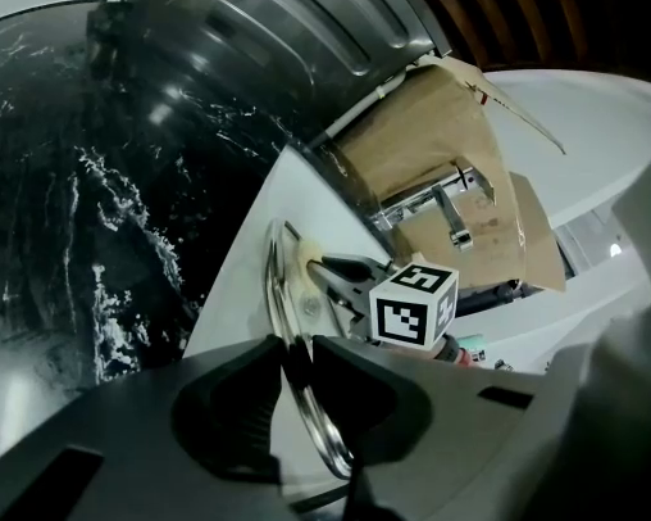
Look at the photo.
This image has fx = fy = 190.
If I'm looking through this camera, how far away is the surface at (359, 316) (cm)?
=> The z-distance from the camera to the surface at (359, 316) is 23.3 centimeters.
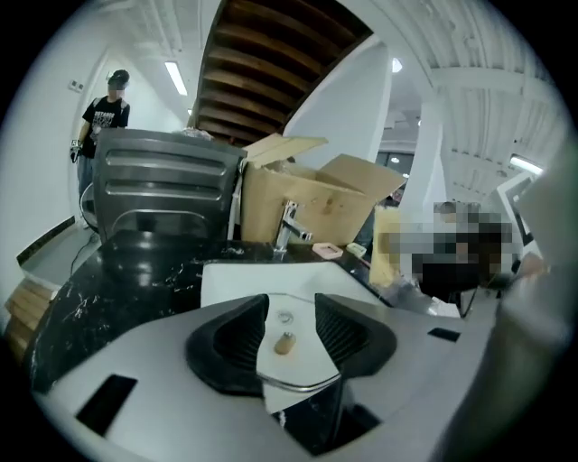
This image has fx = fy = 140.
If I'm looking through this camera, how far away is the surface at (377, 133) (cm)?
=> The z-distance from the camera to the surface at (377, 133) is 71.5 centimeters.
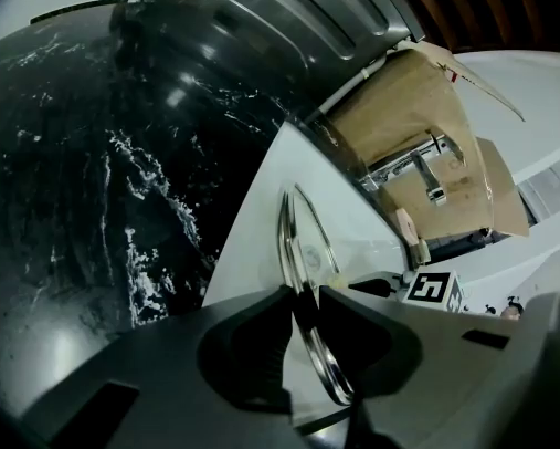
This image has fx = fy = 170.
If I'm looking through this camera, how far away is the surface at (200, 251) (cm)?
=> The z-distance from the camera to the surface at (200, 251) is 7.8 centimeters.
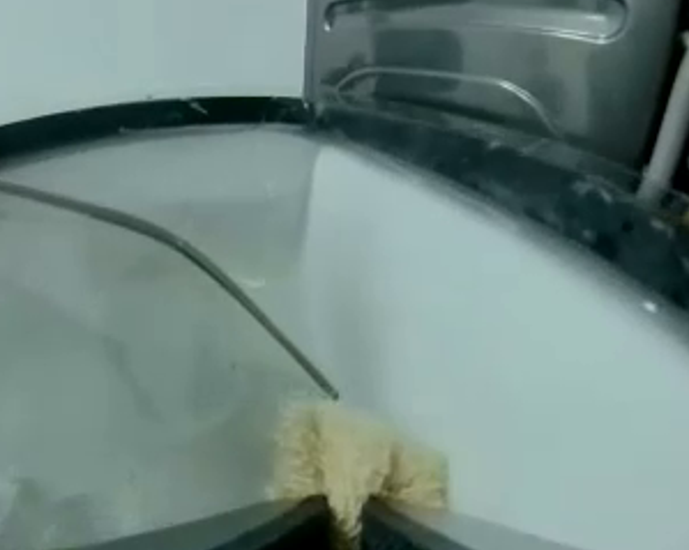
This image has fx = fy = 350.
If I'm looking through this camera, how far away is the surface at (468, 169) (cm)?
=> The z-distance from the camera to the surface at (468, 169) is 8.8 centimeters.
